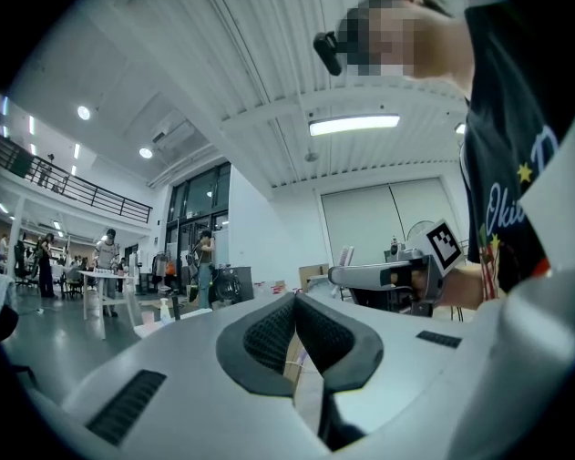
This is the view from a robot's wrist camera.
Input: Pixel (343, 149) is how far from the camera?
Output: approx. 220.4 cm
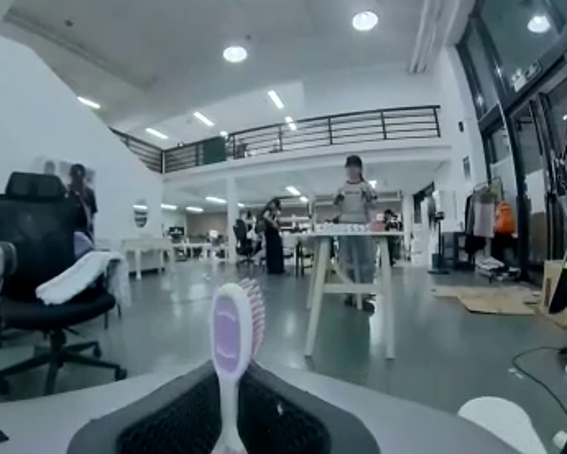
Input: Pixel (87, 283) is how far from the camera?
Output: approx. 91.0 cm
